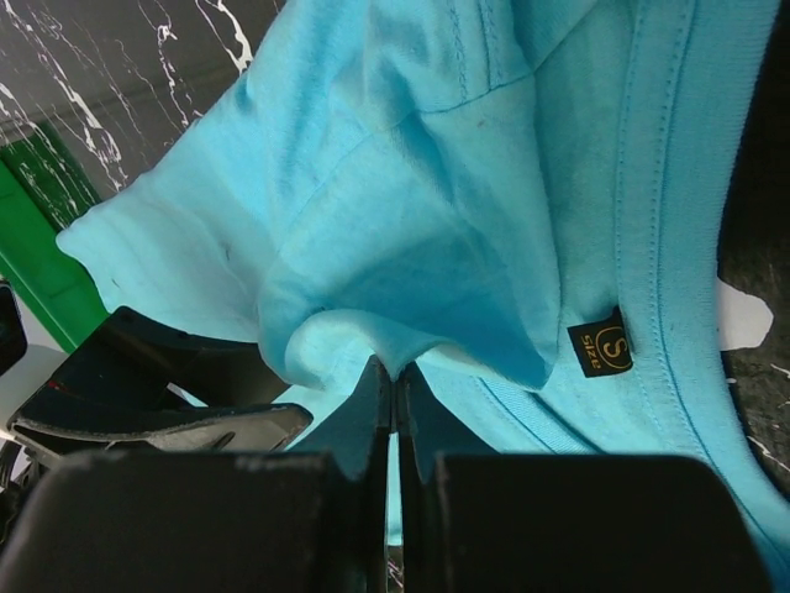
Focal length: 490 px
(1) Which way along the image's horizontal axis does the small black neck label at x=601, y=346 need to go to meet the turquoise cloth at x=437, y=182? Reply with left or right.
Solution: Left
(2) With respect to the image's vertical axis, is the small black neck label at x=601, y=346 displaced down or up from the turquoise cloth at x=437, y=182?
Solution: Down
